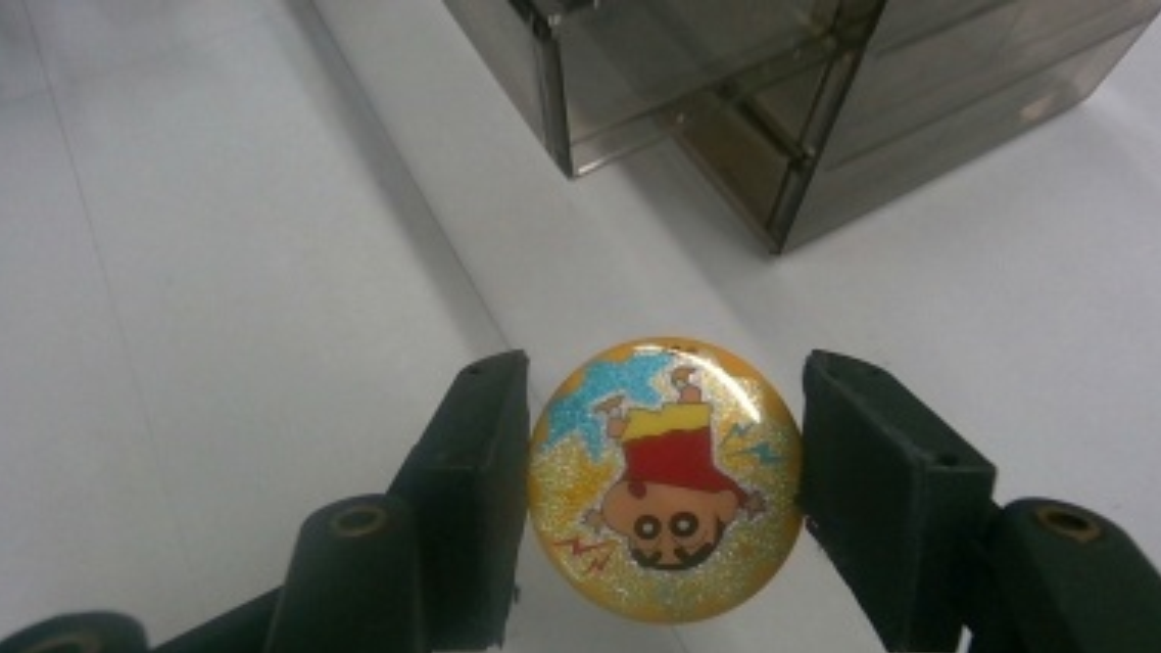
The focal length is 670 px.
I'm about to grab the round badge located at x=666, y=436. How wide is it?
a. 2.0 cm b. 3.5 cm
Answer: b
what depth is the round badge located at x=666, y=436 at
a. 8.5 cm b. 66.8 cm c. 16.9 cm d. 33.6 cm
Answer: a
